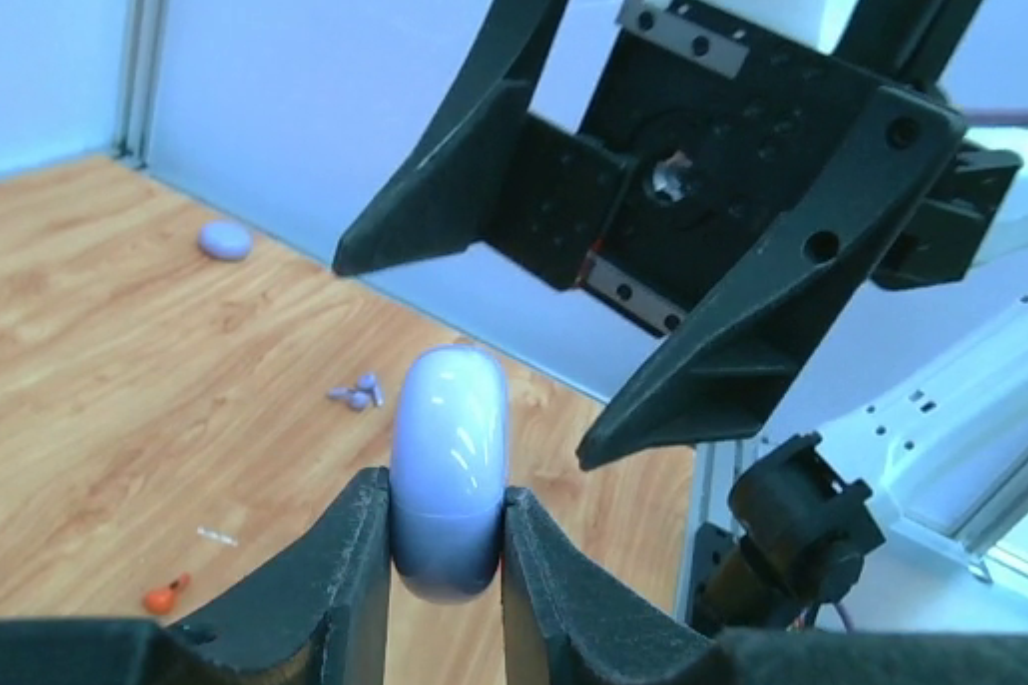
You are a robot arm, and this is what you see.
What's your best estimate of how long the rounded lilac charging case at pixel 448,472 is? Tell me briefly. Answer: About 1.8 inches, I think.
the depth at the rounded lilac charging case at pixel 448,472? Tell me briefly. Answer: 5.0 inches or so.
I'm wondering whether the rounded lilac charging case at pixel 448,472 is less wide than 2 inches. Answer yes or no. Answer: yes
